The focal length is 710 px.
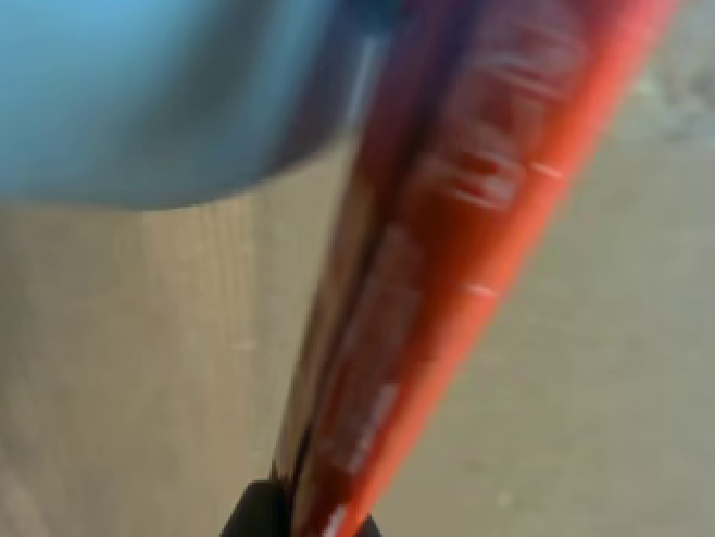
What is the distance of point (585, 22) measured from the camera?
0.053 metres

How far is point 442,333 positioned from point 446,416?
22.5 centimetres

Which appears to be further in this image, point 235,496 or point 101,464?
point 235,496

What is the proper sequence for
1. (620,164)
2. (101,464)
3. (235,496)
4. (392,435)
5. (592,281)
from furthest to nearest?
(235,496), (592,281), (620,164), (101,464), (392,435)

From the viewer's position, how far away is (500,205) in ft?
0.200

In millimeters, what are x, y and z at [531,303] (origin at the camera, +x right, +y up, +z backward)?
(57, -12, -240)

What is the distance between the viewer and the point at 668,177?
20.1 cm

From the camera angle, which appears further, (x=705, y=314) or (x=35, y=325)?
(x=705, y=314)

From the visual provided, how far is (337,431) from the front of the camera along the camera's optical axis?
73 millimetres

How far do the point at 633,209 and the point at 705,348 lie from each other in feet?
0.182

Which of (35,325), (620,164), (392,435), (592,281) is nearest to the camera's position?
(392,435)

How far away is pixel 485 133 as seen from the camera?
0.059 metres

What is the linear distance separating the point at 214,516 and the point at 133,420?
0.090 m

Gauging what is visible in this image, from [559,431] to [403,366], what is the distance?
0.219m

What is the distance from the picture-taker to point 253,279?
0.719 feet

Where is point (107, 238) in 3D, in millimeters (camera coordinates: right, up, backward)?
(-49, 6, -135)

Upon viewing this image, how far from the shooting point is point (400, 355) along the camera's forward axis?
69mm

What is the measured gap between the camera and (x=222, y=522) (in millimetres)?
250

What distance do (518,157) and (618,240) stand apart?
0.171m

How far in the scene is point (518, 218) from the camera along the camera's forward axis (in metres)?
0.062

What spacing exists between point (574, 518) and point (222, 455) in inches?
6.03

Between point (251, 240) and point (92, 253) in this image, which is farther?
point (251, 240)

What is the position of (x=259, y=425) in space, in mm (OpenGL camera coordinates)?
(-37, -59, -263)
